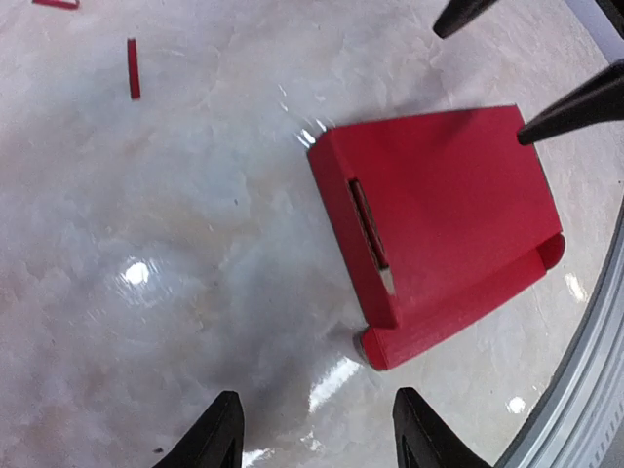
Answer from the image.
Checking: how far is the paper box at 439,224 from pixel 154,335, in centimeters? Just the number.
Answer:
12.2
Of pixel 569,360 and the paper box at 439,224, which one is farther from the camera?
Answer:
pixel 569,360
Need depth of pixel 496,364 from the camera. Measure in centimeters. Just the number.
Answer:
16.4
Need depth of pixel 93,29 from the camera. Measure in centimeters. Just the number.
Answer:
12.8
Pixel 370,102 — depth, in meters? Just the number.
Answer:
0.166
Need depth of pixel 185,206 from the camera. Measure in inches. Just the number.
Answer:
5.2
